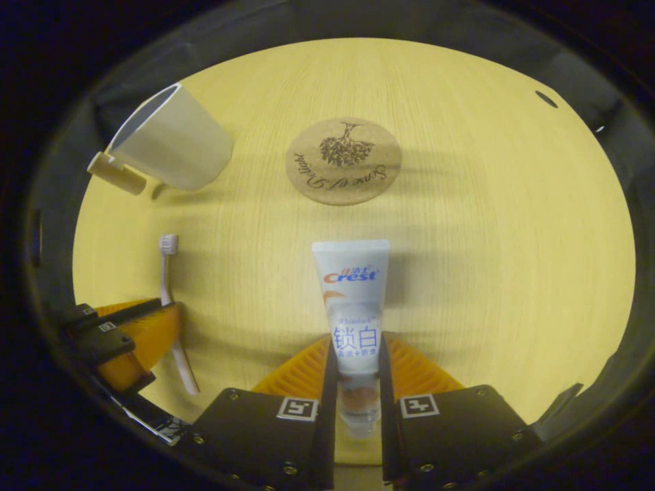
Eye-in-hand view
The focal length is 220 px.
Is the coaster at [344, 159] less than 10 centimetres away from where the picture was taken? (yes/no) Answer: no
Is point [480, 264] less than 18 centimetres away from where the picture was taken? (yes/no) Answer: yes
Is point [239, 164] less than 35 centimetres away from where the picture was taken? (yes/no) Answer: yes
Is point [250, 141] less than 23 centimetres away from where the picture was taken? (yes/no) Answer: yes
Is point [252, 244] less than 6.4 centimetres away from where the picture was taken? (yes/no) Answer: no
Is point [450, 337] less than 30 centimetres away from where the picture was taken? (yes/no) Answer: yes
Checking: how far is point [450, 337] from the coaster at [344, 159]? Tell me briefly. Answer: 17.0 centimetres or so.
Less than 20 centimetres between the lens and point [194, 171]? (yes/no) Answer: yes
